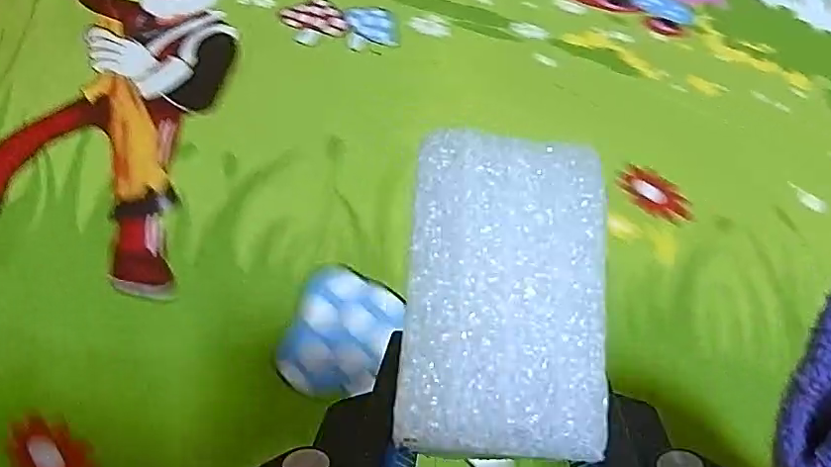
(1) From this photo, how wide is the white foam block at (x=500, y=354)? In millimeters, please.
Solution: 26 millimeters
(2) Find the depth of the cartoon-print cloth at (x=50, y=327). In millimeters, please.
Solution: 168 millimeters
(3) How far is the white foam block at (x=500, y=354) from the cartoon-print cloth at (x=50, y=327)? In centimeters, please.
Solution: 18.1 centimeters
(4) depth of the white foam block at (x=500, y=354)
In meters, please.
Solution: 0.076 meters
